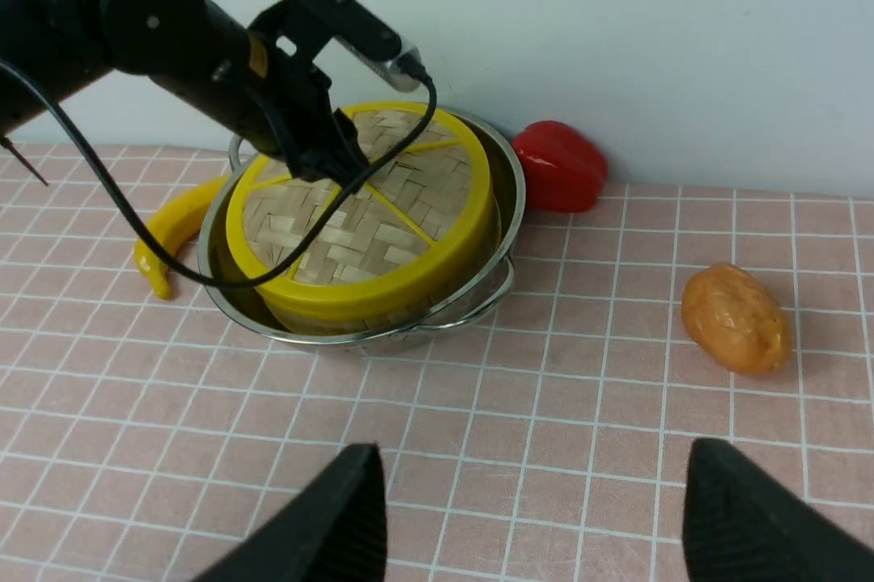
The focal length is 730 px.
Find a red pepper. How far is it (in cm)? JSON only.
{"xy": [561, 158], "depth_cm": 64.3}
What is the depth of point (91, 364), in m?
0.667
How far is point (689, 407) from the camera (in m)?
0.548
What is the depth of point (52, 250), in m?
0.772
